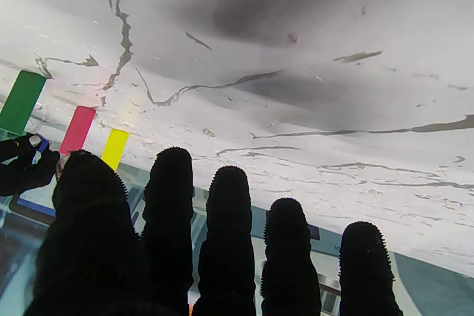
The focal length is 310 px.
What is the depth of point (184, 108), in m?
0.167
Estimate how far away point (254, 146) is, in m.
0.190
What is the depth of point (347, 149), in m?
0.141
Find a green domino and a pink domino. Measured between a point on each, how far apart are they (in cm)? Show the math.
Green domino: at (20, 103), depth ≈ 20.2 cm
Pink domino: at (75, 138), depth ≈ 25.5 cm
Gap in the image plane ≈ 1.8 cm
Depth gap = 25.5 − 20.2 = 5.3 cm
Distance = √(gap in the image plane² + depth gap²) = √(1.8² + 5.3²) = 5.6 cm
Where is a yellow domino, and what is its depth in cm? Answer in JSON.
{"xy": [116, 140], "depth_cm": 30.1}
